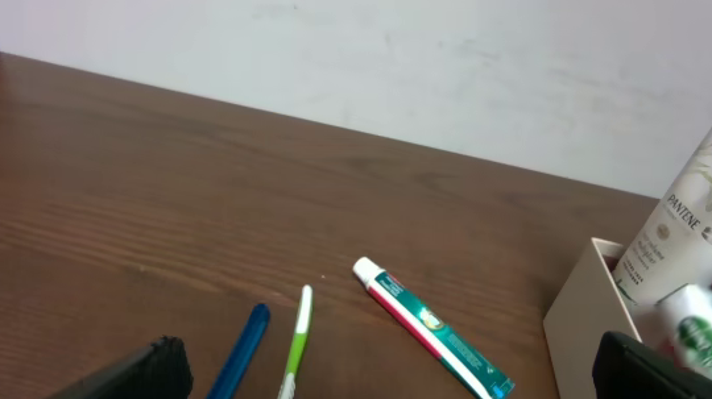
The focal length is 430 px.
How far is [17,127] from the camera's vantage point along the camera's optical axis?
46.7 cm

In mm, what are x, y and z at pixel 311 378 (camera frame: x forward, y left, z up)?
(273, 28, -114)

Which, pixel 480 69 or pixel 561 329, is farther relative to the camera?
pixel 480 69

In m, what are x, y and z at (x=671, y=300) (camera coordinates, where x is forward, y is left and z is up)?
(0.221, -0.173, -0.055)

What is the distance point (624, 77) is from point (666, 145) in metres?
0.126

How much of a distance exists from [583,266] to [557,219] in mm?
220

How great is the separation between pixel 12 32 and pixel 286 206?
0.497 metres

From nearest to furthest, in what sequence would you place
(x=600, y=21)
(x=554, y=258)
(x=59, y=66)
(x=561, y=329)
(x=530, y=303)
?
(x=561, y=329) < (x=530, y=303) < (x=554, y=258) < (x=600, y=21) < (x=59, y=66)

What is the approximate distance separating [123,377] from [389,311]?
10.44 inches

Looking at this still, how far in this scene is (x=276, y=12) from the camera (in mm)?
547

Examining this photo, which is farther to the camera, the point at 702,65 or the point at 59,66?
the point at 59,66

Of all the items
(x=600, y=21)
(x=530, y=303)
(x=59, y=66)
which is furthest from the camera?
(x=59, y=66)

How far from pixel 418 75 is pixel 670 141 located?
0.360m

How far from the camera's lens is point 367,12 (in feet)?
1.742

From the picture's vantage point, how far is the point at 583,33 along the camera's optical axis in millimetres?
506

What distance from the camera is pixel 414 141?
0.613 m

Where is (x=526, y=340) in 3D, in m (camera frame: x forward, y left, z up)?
(0.329, -0.135, -0.112)

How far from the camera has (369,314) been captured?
0.326 metres

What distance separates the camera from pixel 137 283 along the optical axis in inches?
12.44

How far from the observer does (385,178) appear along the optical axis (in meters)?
0.512

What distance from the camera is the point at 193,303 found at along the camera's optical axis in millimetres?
308

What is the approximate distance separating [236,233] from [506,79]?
0.392 meters
